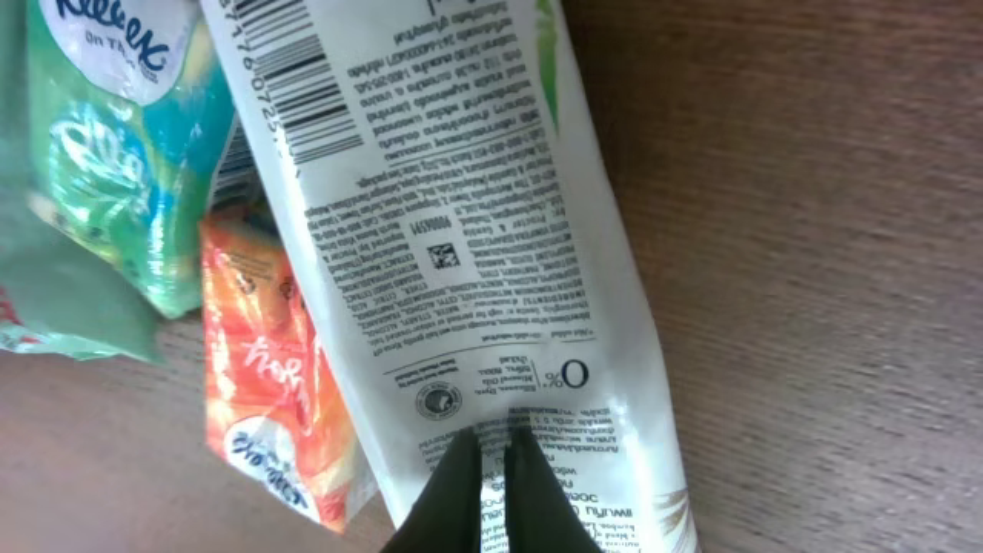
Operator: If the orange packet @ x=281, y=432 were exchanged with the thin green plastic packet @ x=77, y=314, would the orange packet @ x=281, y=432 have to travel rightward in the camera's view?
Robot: no
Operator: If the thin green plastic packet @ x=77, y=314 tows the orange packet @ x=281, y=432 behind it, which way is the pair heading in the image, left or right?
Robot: left
